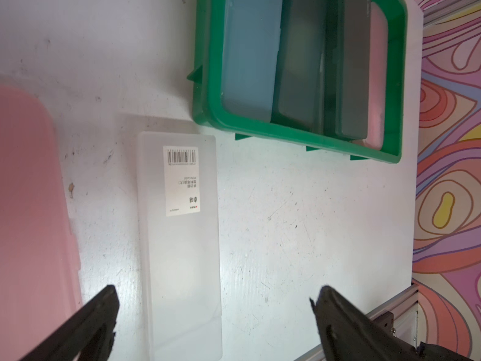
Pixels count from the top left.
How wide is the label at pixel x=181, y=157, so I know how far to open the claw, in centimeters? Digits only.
3.0
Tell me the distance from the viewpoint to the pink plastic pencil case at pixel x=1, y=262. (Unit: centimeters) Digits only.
12.9
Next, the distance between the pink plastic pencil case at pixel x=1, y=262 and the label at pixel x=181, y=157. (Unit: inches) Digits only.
5.3
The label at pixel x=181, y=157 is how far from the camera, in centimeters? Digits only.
17.6
